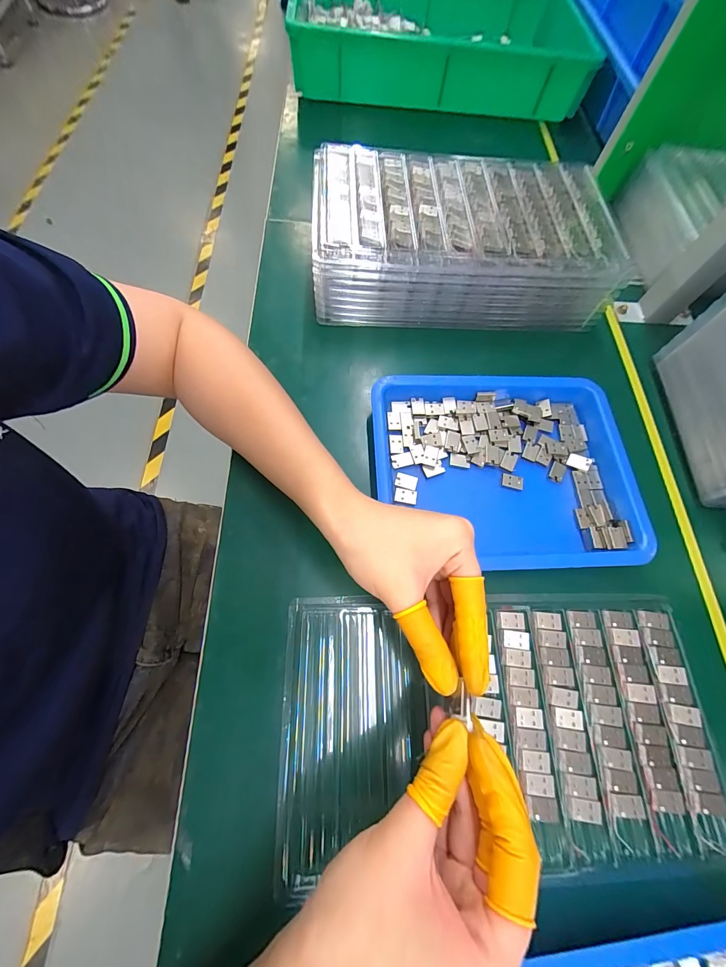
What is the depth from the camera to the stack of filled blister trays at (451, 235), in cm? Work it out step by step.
Opposite edges: (310, 239), (629, 253)
Actual span across the view ≈ 32.8 cm
Apparent span = √((629 − 310)² + (253 − 239)²) = 319 px
Focal length ≈ 360 px
Depth = focal length × actual span / apparent span = 360 × 32.8 / 319 = 37.0 cm
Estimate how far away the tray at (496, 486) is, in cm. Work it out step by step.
Opposite edges: (373, 477), (635, 477)
Actual span across the view ≈ 22.0 cm
Apparent span = 635 − 373 = 262 px
Depth = focal length × actual span / apparent span = 360 × 22.0 / 262 = 30.2 cm
